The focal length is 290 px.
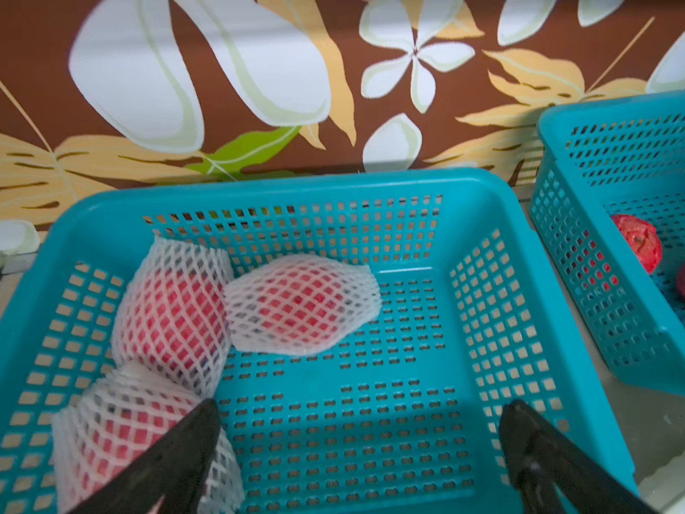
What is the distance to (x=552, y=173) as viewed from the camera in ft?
0.846

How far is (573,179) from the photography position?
22.1 cm

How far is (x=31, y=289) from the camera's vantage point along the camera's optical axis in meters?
0.209

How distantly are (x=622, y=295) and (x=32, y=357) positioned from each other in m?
0.410

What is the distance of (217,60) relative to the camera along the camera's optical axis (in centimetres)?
21.7

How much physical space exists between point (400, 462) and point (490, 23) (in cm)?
33.1

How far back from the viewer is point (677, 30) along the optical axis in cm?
23.1

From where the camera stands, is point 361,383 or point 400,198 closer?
point 400,198

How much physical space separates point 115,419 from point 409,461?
207 mm

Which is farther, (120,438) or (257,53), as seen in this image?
(257,53)

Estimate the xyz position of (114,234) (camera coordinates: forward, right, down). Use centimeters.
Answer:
(25.0, -18.5, -1.7)

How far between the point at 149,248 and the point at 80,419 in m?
0.127

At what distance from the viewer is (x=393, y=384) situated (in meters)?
0.261

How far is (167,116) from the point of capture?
250 millimetres

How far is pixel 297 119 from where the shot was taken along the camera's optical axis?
26.5 cm

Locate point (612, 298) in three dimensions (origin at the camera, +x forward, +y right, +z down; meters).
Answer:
(0.219, 0.219, 0.031)

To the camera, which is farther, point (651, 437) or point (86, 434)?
point (651, 437)

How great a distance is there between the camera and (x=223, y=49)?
0.693 ft

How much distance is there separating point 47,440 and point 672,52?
0.578 m

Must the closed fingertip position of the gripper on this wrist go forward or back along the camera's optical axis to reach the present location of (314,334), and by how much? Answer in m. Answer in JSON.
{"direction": "forward", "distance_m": 0.141}

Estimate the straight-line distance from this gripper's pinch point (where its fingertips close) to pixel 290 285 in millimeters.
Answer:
152

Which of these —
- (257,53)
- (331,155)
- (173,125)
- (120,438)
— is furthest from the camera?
(331,155)

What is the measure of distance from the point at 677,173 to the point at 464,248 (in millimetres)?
325

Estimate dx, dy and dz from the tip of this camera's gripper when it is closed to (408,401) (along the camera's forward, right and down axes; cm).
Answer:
(15.4, 5.2, 6.9)

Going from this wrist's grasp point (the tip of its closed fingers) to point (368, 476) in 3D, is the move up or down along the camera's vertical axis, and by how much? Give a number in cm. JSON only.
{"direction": "down", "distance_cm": 11.3}

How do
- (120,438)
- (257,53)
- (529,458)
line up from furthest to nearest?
1. (257,53)
2. (120,438)
3. (529,458)

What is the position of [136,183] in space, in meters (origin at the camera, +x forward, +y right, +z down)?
(0.305, -0.206, -0.069)
